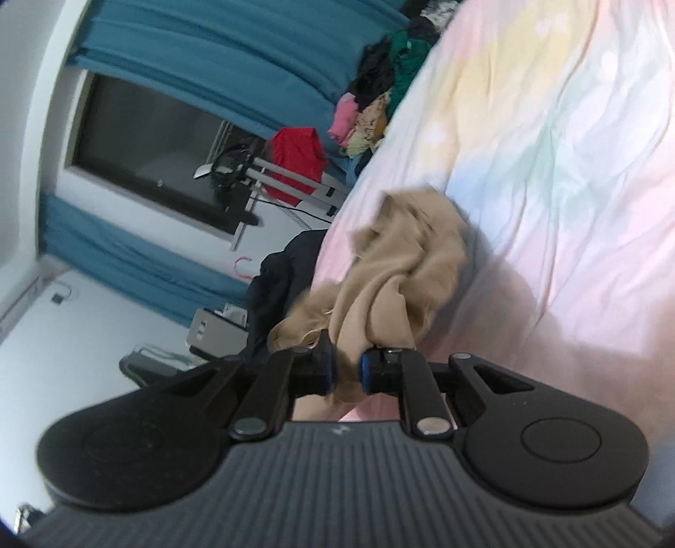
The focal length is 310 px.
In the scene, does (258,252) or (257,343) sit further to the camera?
(258,252)

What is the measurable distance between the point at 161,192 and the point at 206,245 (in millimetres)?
496

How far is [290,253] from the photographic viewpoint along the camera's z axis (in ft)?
2.698

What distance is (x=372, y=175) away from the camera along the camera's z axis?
27.42 inches

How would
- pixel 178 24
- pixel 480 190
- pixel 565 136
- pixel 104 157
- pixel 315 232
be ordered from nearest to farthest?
1. pixel 565 136
2. pixel 480 190
3. pixel 315 232
4. pixel 178 24
5. pixel 104 157

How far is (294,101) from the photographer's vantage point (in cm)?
146.4

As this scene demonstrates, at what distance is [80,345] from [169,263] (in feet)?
2.783

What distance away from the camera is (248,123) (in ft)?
4.850

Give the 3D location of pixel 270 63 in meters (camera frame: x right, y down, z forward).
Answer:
(-0.366, -1.023, 1.369)

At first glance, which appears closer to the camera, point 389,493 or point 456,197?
point 389,493

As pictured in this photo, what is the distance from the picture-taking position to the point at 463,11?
51.2cm

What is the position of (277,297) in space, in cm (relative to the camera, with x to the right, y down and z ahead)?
(-15.5, 9.3, 75.3)

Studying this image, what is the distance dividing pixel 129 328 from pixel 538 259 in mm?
2241

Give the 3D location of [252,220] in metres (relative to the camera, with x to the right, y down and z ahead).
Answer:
(-0.547, -0.242, 1.876)

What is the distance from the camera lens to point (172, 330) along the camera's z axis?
195.7cm

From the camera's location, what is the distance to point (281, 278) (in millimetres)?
774

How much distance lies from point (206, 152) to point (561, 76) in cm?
195.6

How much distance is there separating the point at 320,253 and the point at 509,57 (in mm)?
628

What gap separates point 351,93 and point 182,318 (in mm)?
1823

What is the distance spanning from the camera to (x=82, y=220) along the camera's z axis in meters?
1.625

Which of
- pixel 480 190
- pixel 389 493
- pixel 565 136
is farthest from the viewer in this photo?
pixel 480 190

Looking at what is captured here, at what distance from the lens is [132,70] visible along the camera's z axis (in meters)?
1.250

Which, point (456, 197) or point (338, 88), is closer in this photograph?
point (456, 197)
